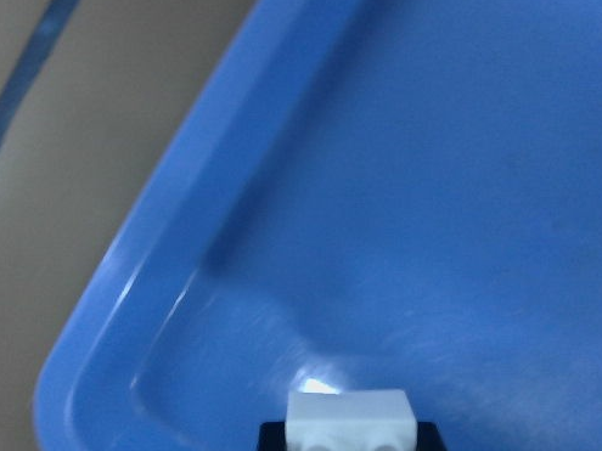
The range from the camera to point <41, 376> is 8 in.
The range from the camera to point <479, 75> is 8 in.
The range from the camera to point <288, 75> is 8 in.
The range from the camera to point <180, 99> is 9 in.
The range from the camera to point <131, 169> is 9 in.
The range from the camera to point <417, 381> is 8 in.
